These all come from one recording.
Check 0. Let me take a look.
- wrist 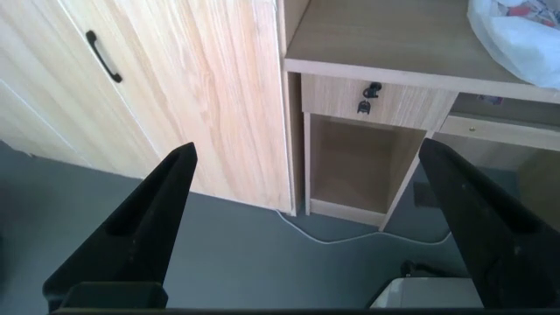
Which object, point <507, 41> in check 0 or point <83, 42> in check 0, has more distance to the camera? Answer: point <83, 42> in check 0
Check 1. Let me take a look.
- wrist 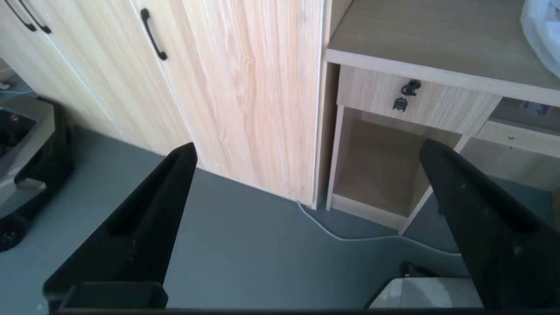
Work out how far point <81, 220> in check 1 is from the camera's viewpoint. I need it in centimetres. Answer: 107.1
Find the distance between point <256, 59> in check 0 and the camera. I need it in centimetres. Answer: 54.5
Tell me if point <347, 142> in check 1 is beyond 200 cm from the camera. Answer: no
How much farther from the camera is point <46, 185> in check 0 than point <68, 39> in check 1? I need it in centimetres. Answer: 40.7
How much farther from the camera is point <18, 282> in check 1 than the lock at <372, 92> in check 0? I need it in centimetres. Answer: 38.8
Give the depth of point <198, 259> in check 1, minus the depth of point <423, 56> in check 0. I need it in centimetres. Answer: 45.9
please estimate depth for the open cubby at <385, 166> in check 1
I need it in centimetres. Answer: 108.3
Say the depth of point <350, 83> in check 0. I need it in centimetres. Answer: 56.3
